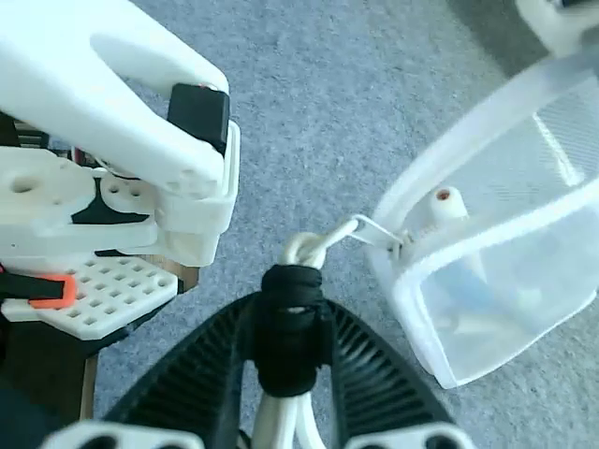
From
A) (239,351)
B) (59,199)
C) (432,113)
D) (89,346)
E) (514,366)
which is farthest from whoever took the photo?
(432,113)

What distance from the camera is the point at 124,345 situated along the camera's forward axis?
0.23m

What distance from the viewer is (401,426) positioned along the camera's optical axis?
8.0cm

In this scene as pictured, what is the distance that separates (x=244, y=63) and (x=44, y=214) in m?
0.26

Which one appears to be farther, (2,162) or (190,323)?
(190,323)

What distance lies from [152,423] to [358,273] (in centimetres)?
23.6

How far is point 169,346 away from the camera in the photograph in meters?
0.24

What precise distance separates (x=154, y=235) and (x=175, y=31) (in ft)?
0.83

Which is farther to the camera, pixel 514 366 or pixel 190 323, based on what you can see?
pixel 514 366

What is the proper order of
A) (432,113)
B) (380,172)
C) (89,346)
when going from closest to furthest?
(89,346) → (380,172) → (432,113)

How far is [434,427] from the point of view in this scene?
0.08 meters

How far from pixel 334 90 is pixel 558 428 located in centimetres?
33.0

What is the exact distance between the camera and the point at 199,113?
153mm

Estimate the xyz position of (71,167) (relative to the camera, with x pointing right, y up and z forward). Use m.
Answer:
(-0.112, 0.027, 0.198)

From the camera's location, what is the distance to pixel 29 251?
0.629 feet

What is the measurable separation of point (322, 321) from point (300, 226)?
0.20 meters

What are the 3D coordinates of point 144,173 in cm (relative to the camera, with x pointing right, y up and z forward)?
(-5.5, 1.7, 14.0)

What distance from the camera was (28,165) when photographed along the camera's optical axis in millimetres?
191

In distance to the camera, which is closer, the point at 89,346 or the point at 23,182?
the point at 23,182

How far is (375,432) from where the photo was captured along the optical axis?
0.08 metres

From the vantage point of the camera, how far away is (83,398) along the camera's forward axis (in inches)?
8.40

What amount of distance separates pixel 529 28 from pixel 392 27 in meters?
0.25

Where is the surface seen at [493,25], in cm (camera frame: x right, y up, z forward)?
(25.0, 27.3, 57.9)
